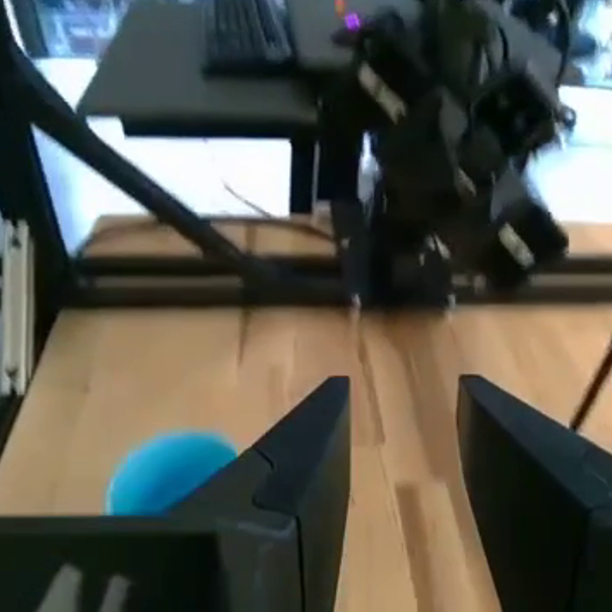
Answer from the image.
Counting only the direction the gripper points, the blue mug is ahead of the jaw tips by two hundred twenty-one millimetres.
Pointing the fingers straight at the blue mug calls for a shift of one hundred thirty-three millimetres left and one hundred seventy-eight millimetres down.
